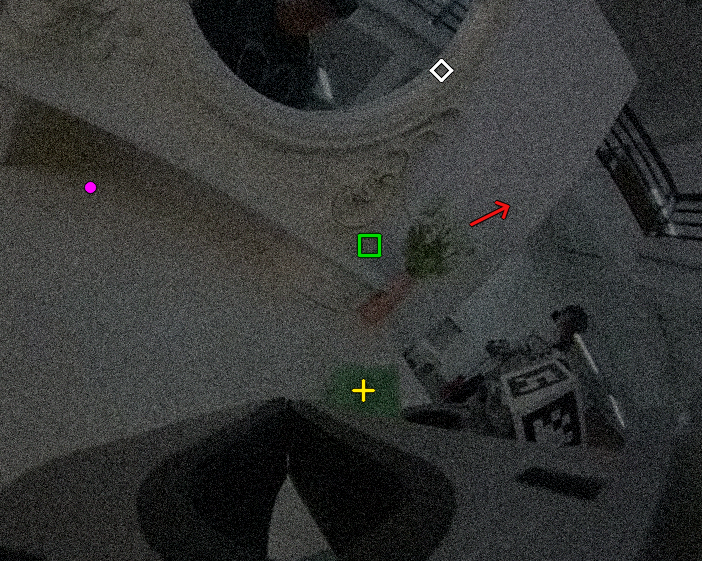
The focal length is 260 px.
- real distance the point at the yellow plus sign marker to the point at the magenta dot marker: 0.367 metres
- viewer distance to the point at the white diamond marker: 0.387 metres
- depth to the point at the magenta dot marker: 0.179 metres
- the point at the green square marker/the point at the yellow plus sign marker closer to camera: the point at the yellow plus sign marker
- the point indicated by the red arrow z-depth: 0.708 metres
